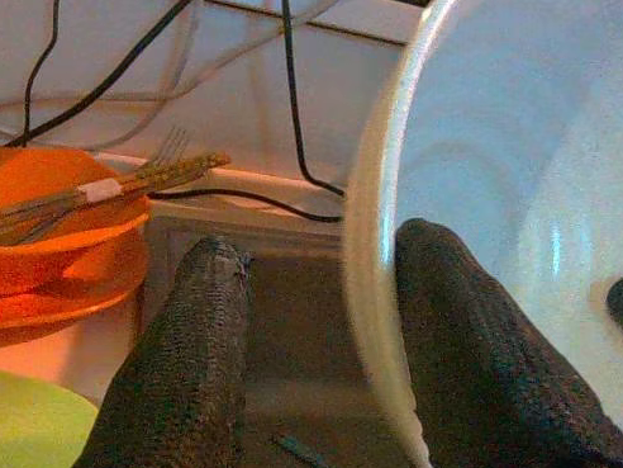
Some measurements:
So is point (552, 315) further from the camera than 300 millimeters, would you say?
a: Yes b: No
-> b: No
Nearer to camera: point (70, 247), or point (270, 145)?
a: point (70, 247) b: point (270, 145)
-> a: point (70, 247)
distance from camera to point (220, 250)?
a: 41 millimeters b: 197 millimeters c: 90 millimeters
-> c: 90 millimeters
